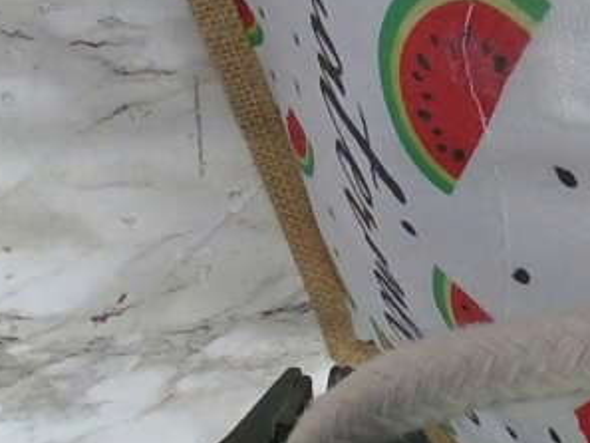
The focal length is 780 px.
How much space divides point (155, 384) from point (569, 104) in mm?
213

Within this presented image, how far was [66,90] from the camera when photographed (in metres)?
0.23

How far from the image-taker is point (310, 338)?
0.986ft

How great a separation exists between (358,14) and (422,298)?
0.07m

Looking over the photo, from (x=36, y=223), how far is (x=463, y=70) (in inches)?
6.30

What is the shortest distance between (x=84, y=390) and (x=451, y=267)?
0.16m

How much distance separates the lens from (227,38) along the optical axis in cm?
23.1

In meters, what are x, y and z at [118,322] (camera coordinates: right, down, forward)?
(-0.059, 0.034, 0.264)

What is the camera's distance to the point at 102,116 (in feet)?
0.76

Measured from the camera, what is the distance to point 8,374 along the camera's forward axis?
257 mm

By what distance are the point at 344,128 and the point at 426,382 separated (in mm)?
105

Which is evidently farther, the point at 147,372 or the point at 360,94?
the point at 147,372

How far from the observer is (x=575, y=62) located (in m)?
0.10

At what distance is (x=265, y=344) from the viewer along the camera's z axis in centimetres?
29.2

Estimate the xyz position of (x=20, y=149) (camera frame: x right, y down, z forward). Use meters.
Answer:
(-0.077, -0.020, 0.228)

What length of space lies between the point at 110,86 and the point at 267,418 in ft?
0.47

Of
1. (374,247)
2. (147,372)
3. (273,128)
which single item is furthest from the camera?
(147,372)

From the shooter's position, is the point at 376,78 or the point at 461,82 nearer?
the point at 461,82

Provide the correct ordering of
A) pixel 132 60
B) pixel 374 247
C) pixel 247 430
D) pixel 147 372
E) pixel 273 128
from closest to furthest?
pixel 247 430 < pixel 374 247 < pixel 132 60 < pixel 273 128 < pixel 147 372

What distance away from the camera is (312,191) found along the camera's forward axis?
23.7 cm

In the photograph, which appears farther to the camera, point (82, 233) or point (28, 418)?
point (28, 418)

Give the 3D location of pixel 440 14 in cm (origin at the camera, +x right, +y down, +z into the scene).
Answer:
(2.2, -3.0, 11.7)

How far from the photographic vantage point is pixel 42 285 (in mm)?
248
